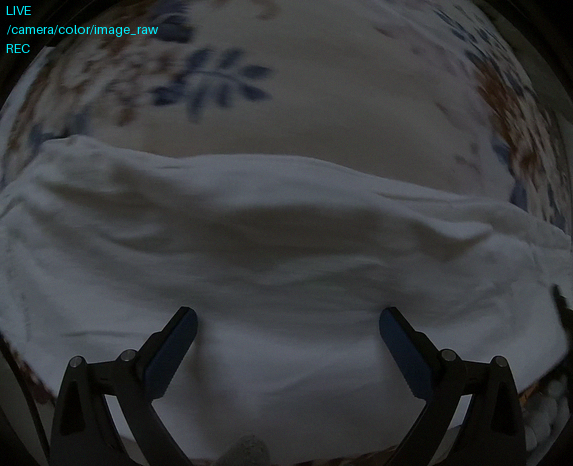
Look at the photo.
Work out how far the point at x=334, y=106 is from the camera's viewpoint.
9.9 cm
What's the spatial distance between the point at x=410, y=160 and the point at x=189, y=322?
14.5 cm
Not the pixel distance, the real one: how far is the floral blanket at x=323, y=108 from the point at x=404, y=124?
4.9 cm
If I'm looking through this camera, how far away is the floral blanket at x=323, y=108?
9.9 cm
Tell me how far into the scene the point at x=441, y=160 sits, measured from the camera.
10.4 cm
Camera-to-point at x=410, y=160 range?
10.3 cm
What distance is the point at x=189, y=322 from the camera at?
9.6 cm
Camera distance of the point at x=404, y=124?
10.1 cm
